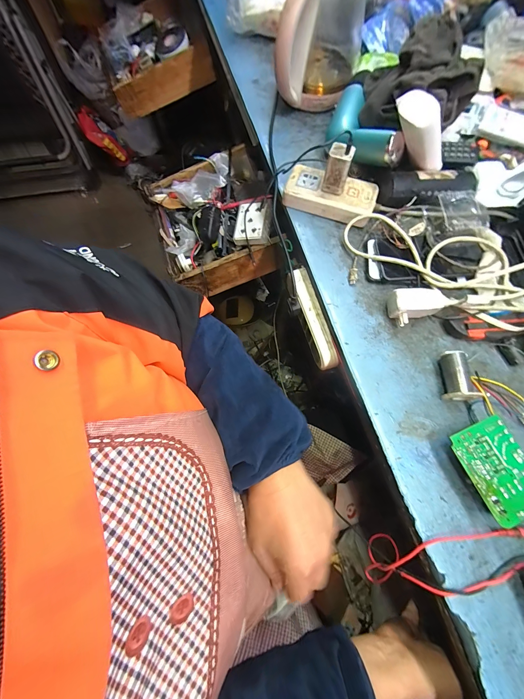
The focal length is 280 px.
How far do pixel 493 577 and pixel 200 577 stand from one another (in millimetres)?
335

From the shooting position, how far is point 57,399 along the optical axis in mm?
140

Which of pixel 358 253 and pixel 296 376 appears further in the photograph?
pixel 296 376

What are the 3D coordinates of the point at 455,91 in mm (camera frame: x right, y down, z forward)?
(271, -362, 387)

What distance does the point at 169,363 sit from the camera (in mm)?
255

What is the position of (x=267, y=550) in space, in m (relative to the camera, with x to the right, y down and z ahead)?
(0.006, 0.200, 0.275)

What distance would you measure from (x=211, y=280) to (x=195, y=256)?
0.278 feet

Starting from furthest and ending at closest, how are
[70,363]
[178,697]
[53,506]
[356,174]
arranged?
[356,174]
[178,697]
[70,363]
[53,506]

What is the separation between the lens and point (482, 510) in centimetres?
33.1

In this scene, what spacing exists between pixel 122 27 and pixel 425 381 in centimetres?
136.8

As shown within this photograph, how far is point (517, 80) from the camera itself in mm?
512

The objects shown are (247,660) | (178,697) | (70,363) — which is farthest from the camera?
(247,660)

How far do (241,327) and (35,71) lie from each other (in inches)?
53.25

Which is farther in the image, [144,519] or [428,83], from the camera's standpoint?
[428,83]

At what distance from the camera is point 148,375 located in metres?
0.201

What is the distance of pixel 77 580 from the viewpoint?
116 millimetres

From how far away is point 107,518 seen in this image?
5.85 inches

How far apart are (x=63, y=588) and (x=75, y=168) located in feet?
6.691

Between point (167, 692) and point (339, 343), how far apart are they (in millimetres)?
364

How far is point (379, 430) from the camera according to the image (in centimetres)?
36.0

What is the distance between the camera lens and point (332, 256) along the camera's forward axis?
0.452 meters

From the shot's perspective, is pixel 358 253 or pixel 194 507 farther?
pixel 358 253

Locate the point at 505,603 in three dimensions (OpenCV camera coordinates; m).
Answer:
(0.265, 0.275, 0.300)
